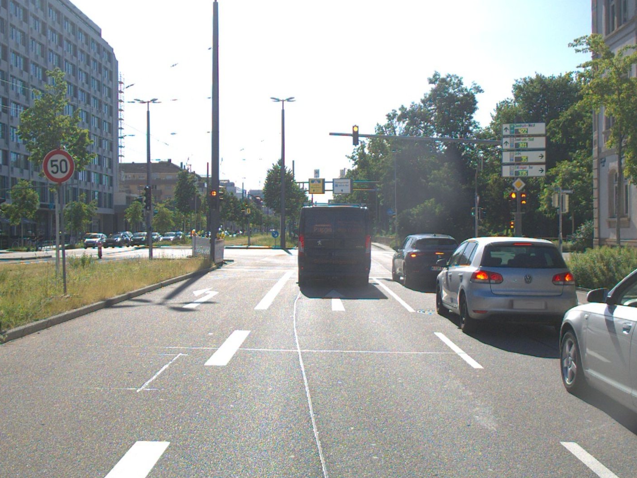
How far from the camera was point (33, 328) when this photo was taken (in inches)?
411

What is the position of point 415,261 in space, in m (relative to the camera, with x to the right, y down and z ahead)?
(2.69, 0.60, 20.17)

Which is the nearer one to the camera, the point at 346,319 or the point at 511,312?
the point at 511,312

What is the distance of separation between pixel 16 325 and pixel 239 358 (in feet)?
12.6

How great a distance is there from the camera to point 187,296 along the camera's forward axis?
1687 cm

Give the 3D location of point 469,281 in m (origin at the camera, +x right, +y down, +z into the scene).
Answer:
(2.33, 0.63, 11.31)

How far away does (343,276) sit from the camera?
66.3 feet

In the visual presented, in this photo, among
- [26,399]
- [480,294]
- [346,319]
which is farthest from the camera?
[346,319]

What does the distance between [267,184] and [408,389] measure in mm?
62322

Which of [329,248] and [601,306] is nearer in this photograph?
[601,306]

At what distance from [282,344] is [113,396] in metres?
3.57

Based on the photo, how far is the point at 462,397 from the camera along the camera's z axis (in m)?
6.98

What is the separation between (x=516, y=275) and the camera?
434 inches

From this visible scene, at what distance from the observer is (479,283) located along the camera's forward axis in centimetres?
1124

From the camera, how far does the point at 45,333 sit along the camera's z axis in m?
10.5

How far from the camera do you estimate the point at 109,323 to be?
1172 centimetres

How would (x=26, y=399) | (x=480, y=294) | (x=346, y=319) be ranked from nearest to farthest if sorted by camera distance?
(x=26, y=399) < (x=480, y=294) < (x=346, y=319)

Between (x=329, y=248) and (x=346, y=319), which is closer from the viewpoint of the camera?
(x=346, y=319)

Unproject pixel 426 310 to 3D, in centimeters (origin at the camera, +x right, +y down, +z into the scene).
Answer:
(216, 135, 1450)

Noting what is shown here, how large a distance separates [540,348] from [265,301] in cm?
733

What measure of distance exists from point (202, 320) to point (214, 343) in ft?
8.27

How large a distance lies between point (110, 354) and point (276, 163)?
61302 millimetres

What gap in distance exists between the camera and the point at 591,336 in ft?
22.7
